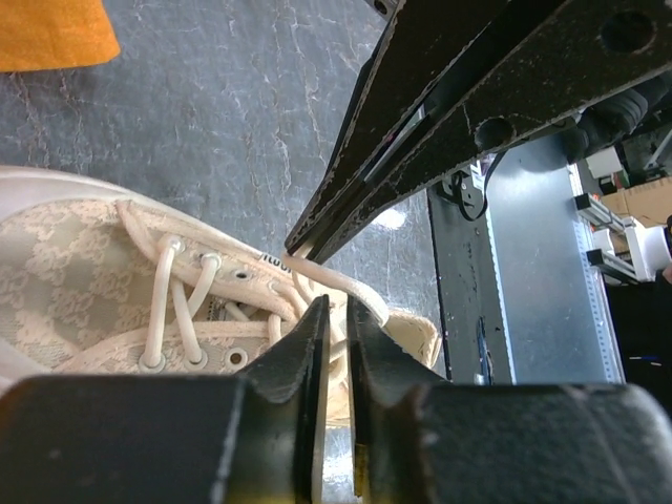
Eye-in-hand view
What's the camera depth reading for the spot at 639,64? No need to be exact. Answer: 7 cm from the camera.
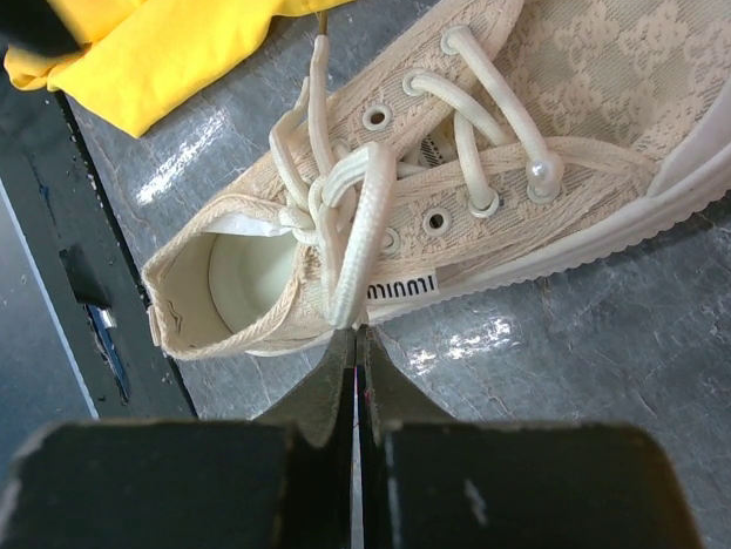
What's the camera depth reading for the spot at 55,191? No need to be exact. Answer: 35 cm from the camera.
